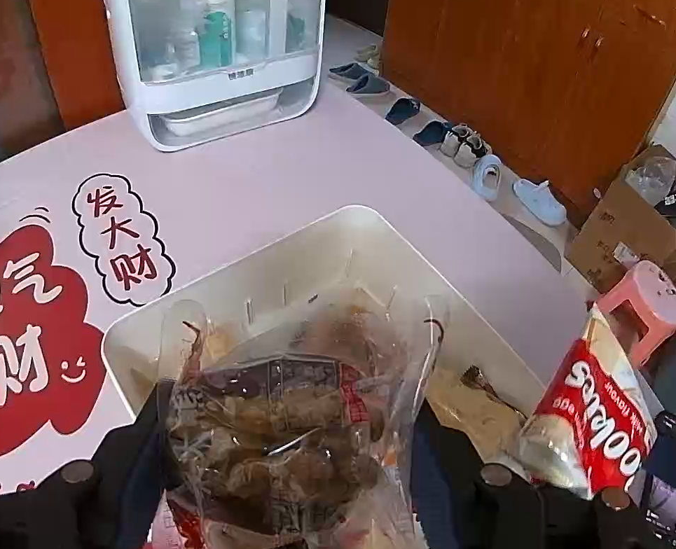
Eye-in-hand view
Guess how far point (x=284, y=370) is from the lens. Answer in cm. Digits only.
9.8
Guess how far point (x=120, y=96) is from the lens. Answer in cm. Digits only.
56.0
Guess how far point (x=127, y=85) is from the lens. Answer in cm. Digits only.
43.6
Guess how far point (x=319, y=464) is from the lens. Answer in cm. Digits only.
8.7
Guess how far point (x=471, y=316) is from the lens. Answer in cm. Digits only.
31.6
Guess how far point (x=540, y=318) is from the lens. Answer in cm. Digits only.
42.9
